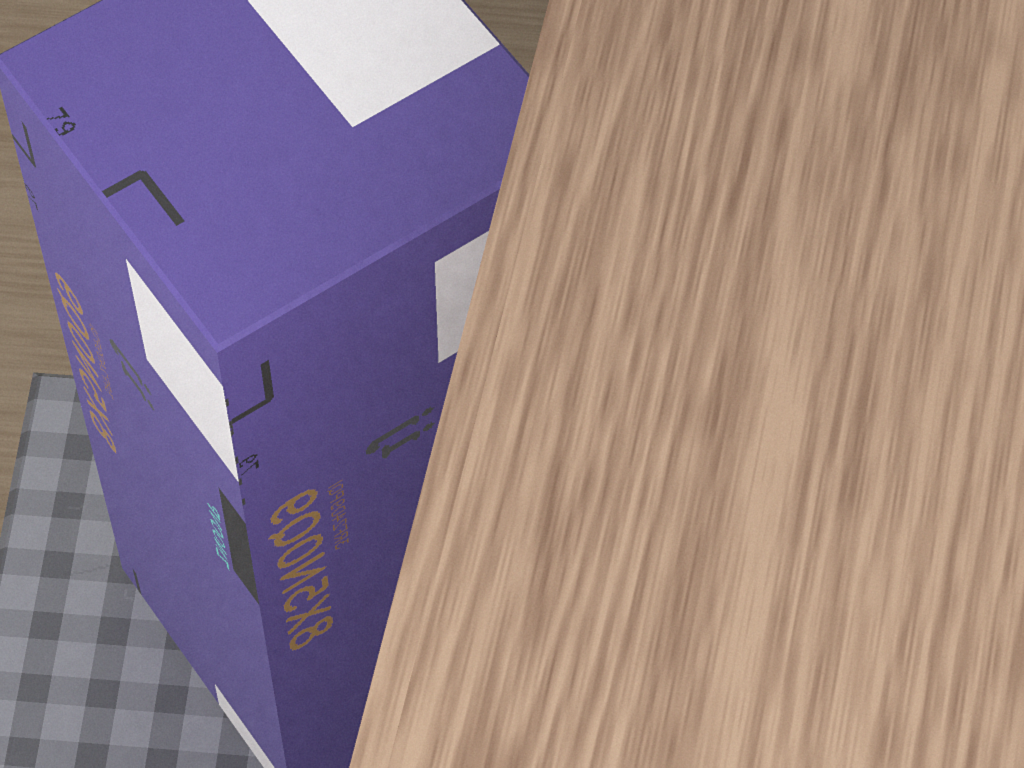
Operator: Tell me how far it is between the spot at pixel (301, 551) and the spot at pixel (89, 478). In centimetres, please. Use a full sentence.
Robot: Measured point to point, the spot at pixel (301, 551) and the spot at pixel (89, 478) are 14.5 centimeters apart.
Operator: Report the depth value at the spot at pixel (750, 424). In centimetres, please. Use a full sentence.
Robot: The estimated depth of the spot at pixel (750, 424) from the camera is 32.6 centimeters.
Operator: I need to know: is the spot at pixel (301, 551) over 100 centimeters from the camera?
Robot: no
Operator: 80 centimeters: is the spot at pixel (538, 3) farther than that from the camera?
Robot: yes
